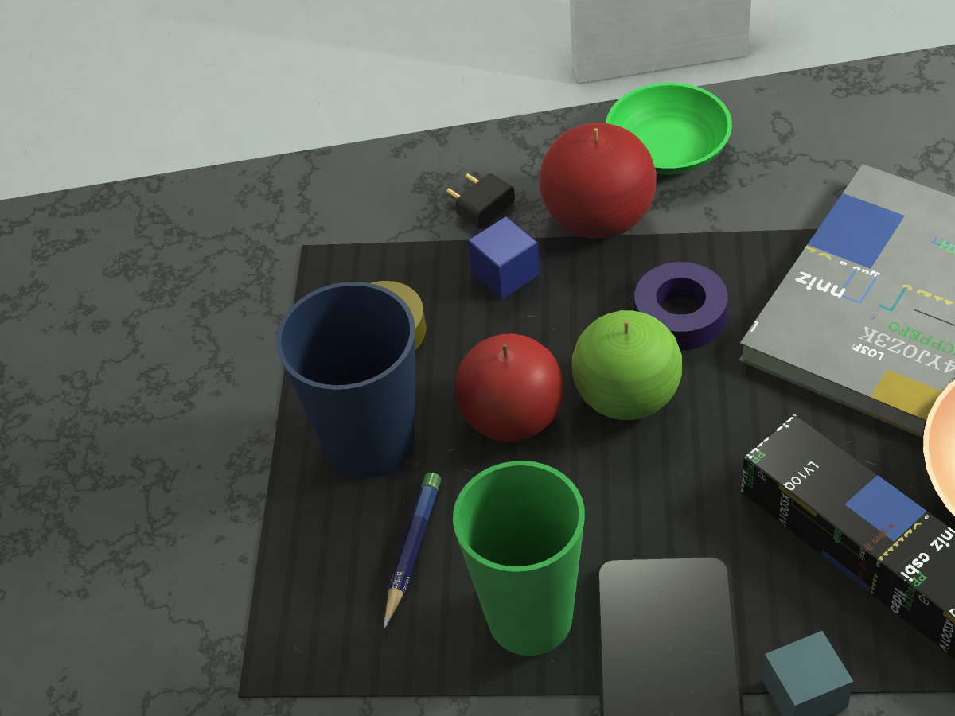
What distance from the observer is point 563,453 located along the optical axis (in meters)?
0.977

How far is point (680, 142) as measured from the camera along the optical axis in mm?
1138

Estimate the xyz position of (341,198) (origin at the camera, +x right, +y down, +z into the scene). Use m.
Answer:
(-0.097, -0.114, 1.136)

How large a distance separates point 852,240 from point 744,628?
29.3 cm

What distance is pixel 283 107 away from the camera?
2585 mm

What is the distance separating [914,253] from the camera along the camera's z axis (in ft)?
3.388

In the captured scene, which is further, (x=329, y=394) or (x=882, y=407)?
(x=882, y=407)

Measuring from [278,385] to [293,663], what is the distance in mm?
205

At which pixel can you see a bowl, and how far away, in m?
[675, 124], 1.150 m

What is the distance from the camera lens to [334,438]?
0.942 metres

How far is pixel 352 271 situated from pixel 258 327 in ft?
0.251

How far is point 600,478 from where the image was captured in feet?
3.160

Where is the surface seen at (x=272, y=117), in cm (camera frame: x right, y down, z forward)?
(-33.3, -39.1, 257.2)

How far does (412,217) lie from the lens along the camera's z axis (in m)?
1.118

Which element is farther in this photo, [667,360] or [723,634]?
[667,360]

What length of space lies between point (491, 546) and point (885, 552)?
21.7 cm

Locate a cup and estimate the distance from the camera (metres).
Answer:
(522, 534), 0.885 metres

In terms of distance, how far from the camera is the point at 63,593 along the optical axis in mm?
944

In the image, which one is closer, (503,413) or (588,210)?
(503,413)
